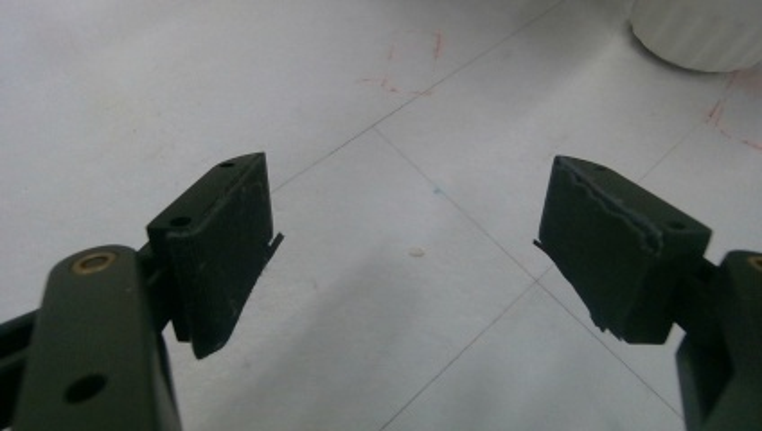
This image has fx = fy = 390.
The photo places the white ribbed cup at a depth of 164 mm.
